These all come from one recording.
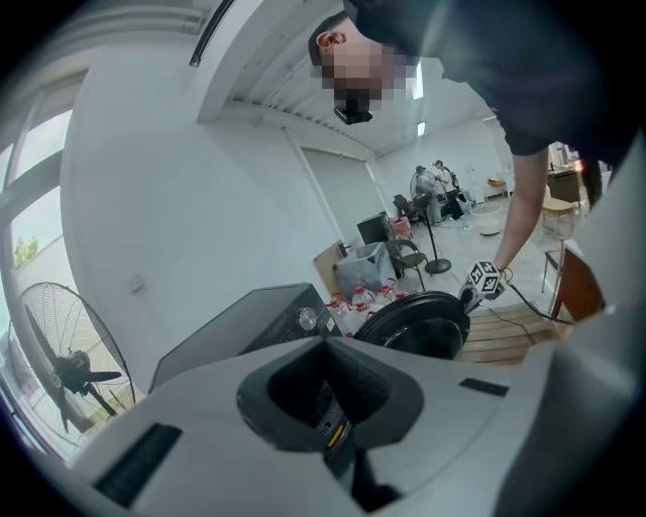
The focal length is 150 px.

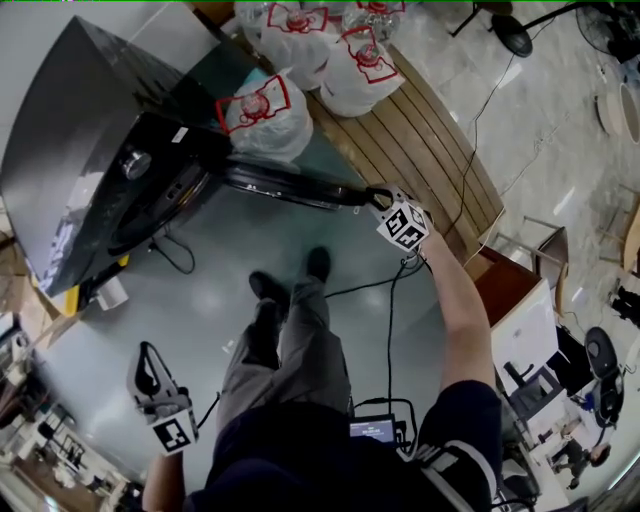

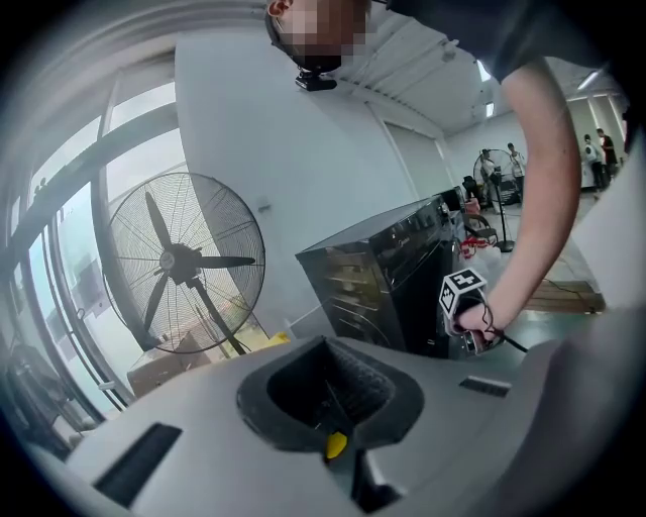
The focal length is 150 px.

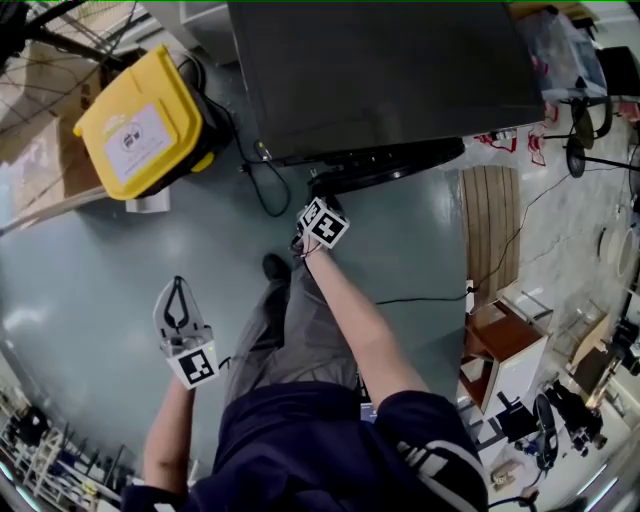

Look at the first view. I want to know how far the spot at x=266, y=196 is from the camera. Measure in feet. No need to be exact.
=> Around 5 ft
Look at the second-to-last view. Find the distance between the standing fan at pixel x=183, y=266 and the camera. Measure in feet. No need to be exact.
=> Around 2 ft
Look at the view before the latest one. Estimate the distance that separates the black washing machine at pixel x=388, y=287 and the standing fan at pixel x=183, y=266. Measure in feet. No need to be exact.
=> Around 3 ft
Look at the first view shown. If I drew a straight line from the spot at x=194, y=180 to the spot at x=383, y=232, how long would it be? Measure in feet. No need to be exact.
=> Around 8 ft
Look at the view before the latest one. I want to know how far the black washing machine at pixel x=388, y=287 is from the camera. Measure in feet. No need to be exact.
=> Around 1 ft
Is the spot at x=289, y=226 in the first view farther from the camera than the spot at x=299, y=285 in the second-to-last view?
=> Yes
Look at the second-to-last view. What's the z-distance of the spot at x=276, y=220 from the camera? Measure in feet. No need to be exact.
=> Around 4 ft
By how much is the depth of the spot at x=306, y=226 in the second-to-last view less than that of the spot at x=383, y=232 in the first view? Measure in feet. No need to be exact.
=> 4 ft
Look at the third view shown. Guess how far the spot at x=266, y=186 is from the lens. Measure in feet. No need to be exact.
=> Around 3 ft
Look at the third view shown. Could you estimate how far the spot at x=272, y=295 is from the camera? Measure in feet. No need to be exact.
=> Around 3 ft
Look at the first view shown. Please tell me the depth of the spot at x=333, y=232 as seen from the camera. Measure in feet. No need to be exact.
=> Around 7 ft
